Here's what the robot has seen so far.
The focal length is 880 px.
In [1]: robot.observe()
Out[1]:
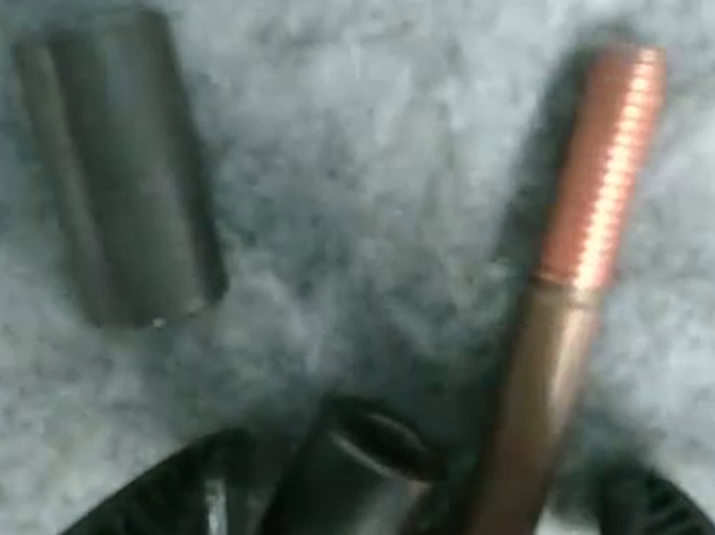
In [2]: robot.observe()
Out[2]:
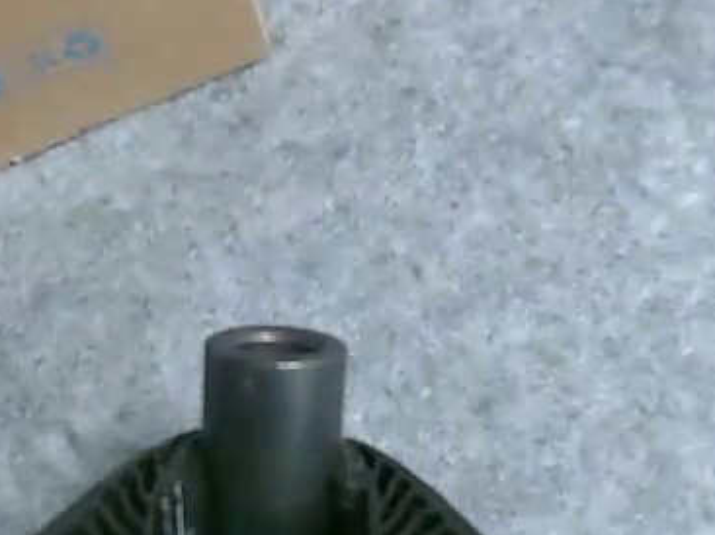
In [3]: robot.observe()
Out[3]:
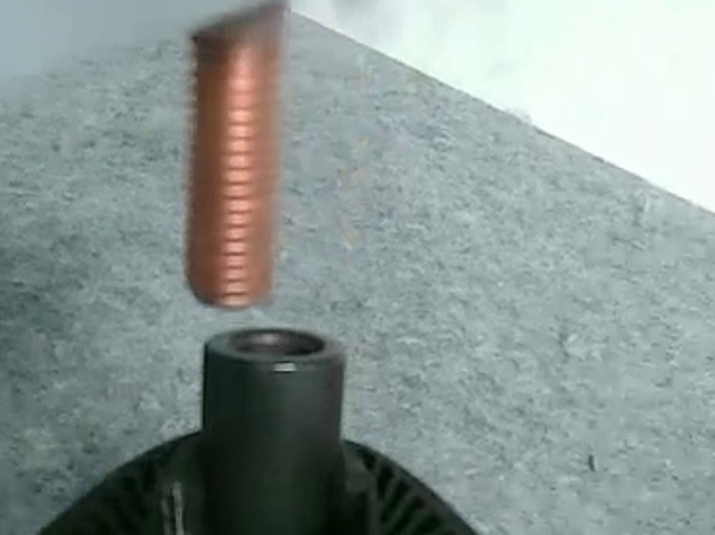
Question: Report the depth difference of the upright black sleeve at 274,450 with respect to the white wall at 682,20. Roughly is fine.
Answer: -310 millimetres, approximately.

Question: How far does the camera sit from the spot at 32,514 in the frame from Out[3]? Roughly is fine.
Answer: Around 224 millimetres.

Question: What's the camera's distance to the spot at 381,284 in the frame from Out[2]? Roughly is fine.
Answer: It's roughly 175 millimetres from the lens.

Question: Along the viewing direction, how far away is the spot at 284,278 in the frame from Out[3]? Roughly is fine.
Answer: Close to 327 millimetres.

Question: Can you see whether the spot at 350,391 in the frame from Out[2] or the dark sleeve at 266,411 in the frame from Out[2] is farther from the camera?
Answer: The spot at 350,391 in the frame from Out[2], it's more distant.

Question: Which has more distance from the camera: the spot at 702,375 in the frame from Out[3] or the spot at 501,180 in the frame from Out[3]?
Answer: The spot at 501,180 in the frame from Out[3] is deeper.

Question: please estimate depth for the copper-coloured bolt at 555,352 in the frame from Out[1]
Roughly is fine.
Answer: Roughly 114 millimetres from the viewpoint.

